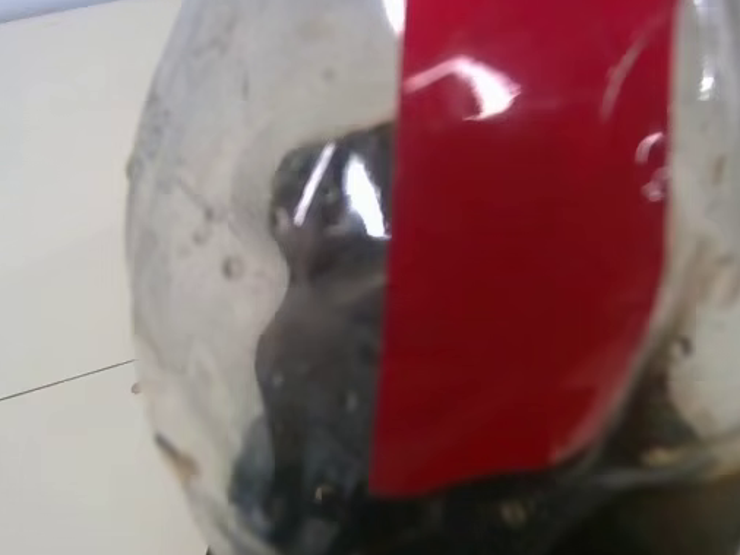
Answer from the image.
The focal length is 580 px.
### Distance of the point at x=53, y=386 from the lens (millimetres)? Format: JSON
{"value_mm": 192}

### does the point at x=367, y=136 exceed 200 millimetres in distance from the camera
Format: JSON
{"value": false}

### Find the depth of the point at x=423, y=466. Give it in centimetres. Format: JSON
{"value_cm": 7.6}

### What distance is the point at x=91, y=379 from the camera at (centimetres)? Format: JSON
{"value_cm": 19.4}

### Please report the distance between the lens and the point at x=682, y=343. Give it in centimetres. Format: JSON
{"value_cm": 12.4}

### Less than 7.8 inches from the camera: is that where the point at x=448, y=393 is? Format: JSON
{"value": true}

